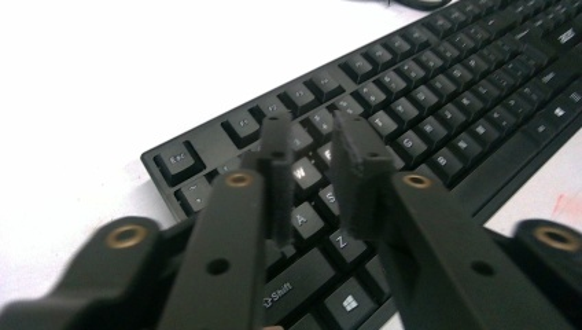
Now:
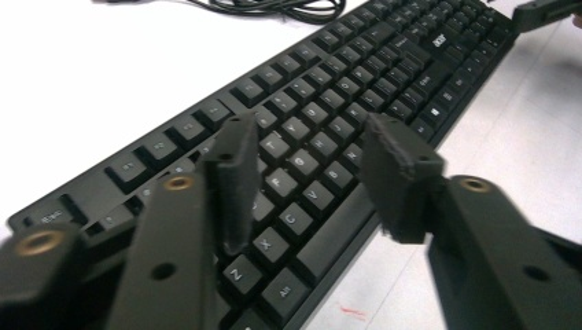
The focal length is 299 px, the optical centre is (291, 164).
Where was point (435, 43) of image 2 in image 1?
[561, 39]
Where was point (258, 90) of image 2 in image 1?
[368, 67]
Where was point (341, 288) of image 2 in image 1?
hidden
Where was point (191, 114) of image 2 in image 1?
[303, 82]
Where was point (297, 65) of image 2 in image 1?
[406, 47]
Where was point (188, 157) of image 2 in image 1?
[299, 122]
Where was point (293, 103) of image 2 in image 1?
[402, 85]
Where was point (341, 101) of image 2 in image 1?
[453, 87]
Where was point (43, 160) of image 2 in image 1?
[164, 110]
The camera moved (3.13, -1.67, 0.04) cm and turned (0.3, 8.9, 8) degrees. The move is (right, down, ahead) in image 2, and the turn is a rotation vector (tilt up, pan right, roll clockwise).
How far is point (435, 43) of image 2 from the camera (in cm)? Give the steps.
Match in image 1: (561, 39)
Lens distortion: small
Corrected for the turn = (561, 39) rotated by (-0.3, -8.9, -8) degrees = (469, 25)
Disparity in x = 469 - 435 = 34 px
Pixels from centre = 469 - 291 = 178 px
Depth = (focal length * move right - pixels from centre * move ahead) / disparity = (299 * 3.13 - 178 * 0.04) / 34 = (935.87 - 7.12) / 34 = 928.75 / 34 = 27.3 cm
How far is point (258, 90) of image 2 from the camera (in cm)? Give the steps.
Match in image 1: (368, 67)
Lens distortion: small
Corrected for the turn = (368, 67) rotated by (-0.3, -8.9, -8) degrees = (306, 65)
Disparity in x = 306 - 258 = 48 px
Pixels from centre = 306 - 291 = 15 px
Depth = (focal length * move right - pixels from centre * move ahead) / disparity = (299 * 3.13 - 15 * 0.04) / 48 = (935.87 - 0.6) / 48 = 935.27 / 48 = 19.5 cm
